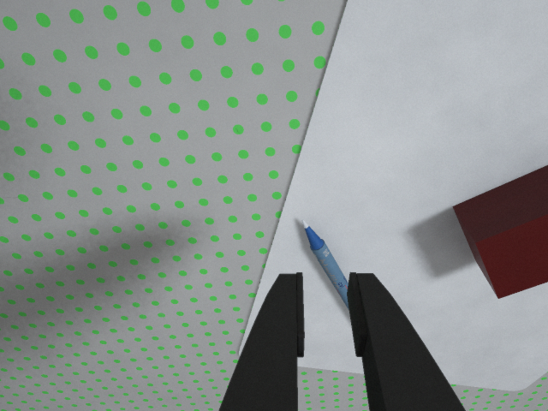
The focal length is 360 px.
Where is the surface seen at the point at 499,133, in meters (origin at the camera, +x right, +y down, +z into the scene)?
(0.130, -0.042, 0.198)

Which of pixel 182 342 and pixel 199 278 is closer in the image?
pixel 199 278

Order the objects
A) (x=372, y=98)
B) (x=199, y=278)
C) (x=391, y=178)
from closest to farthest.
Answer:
(x=372, y=98), (x=391, y=178), (x=199, y=278)

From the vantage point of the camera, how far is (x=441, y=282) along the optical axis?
27.5 centimetres

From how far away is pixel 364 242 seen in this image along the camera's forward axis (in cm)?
25.1

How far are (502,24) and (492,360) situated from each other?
317mm

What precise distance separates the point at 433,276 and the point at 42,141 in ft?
0.912

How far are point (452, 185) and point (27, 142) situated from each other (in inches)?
9.99

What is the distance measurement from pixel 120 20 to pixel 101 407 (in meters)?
0.407

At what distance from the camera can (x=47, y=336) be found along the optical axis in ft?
1.076

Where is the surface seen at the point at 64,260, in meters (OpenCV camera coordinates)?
(-0.151, 0.040, 0.270)

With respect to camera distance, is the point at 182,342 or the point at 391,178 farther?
the point at 182,342

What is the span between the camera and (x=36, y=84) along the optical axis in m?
0.192

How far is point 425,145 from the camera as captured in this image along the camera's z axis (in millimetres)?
204

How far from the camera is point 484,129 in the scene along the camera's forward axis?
0.197m

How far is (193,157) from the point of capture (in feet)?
0.707

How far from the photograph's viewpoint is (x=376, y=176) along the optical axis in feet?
0.715
